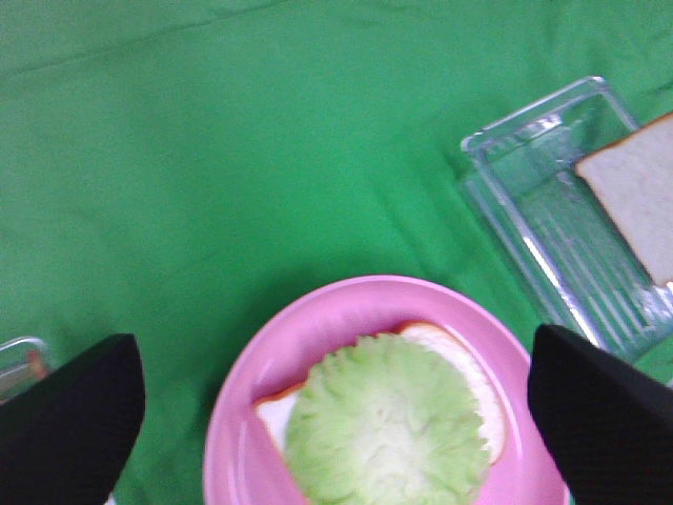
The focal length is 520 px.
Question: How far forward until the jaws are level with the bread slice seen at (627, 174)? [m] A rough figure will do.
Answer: Something like 0.26 m.

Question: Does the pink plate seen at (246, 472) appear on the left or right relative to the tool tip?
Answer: Confirmed: left.

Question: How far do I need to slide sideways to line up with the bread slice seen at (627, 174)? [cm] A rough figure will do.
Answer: Looks like 21 cm to the right.

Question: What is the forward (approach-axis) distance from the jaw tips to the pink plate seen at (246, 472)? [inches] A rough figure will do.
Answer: Estimated 5 in.

